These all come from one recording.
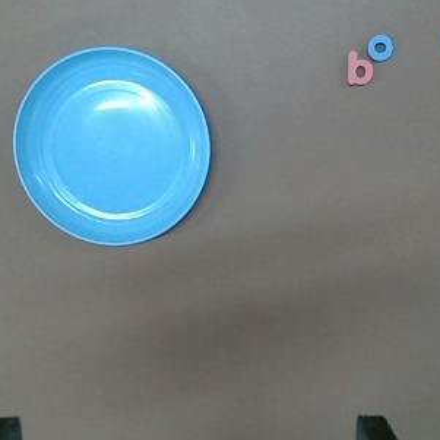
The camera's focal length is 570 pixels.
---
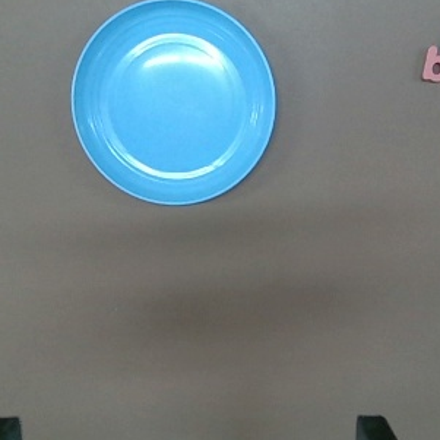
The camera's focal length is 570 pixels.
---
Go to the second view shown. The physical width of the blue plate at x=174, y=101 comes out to 7.8 inches.
